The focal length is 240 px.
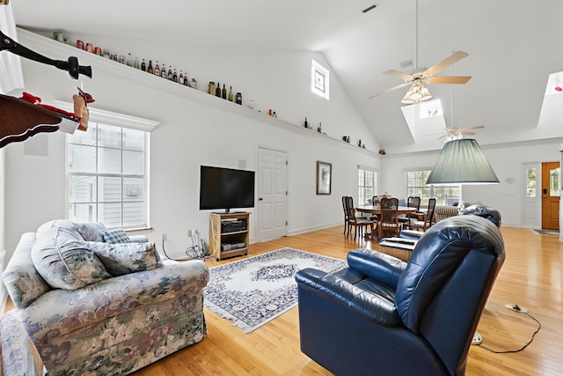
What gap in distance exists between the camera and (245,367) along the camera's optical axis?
1.59 meters

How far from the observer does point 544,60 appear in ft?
17.3

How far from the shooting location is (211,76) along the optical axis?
4254 mm

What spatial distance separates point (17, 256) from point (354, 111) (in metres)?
8.49

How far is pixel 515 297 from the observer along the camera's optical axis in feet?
8.63

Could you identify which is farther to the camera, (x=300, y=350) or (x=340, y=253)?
(x=340, y=253)

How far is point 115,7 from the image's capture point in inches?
100

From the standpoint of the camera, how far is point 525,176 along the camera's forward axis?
7.02m

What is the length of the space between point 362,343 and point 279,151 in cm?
460

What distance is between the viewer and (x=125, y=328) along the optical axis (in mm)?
1469

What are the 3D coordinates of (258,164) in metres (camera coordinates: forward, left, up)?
(5.04, 0.49, 0.50)

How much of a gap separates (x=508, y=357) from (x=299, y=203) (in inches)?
183

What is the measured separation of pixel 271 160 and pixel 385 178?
6267 millimetres

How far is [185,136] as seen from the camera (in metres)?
3.89

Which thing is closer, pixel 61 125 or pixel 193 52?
pixel 61 125

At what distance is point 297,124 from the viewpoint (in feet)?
19.5

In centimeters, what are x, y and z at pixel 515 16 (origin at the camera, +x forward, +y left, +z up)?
(466, -455, 333)

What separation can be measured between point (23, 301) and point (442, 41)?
24.7 ft

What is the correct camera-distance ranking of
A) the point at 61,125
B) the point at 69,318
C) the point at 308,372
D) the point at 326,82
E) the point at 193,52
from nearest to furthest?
the point at 61,125, the point at 69,318, the point at 308,372, the point at 193,52, the point at 326,82

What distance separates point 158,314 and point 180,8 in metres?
3.25

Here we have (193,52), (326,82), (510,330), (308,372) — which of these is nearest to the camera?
(308,372)

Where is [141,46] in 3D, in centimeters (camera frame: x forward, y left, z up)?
(345, 202, 204)
